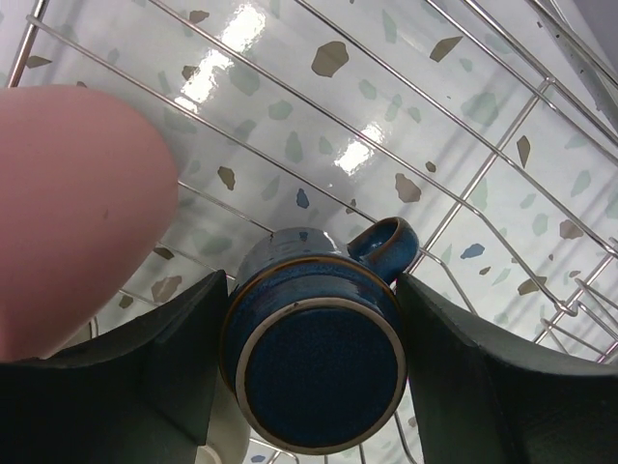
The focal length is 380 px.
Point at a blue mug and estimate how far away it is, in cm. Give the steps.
Pixel: (314, 369)
Endpoints: (224, 323), (401, 340)
Size in the image = √((401 - 224)² + (340 - 323)²) = 178 px
Real size ≈ 5.5 cm
Depth = focal length · real size / size in the image = 380 · 5.5 / 178 = 11.7 cm
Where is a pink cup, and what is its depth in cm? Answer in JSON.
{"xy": [89, 188], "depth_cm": 10.1}
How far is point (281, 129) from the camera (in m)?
0.191
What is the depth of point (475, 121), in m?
0.206
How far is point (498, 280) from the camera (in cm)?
24.8
